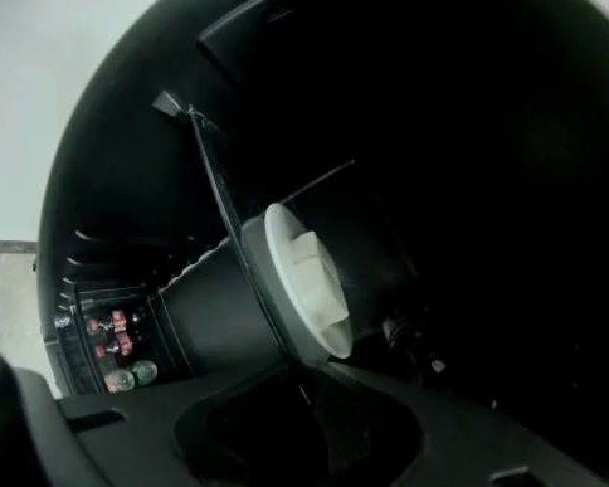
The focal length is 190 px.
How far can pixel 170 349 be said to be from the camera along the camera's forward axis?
0.367m

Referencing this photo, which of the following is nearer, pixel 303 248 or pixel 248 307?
pixel 303 248

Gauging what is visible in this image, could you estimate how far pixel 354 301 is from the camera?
286mm

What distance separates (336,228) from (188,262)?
12.50 inches

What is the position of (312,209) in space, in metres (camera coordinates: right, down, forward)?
(0.014, -0.057, 0.321)

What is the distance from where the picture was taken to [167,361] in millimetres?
357

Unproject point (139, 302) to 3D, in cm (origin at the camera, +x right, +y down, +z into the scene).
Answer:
(-43.9, 14.1, 39.3)

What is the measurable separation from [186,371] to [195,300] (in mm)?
182

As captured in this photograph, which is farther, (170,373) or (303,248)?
(170,373)

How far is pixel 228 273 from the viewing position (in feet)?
1.187

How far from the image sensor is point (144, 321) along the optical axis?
0.397m

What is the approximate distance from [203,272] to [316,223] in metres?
0.261

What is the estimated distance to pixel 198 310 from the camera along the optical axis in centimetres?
36.7

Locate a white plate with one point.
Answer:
[282,248]

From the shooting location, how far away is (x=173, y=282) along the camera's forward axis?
1.302 feet

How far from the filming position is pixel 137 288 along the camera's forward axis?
1.155 feet

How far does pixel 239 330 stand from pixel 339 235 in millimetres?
260
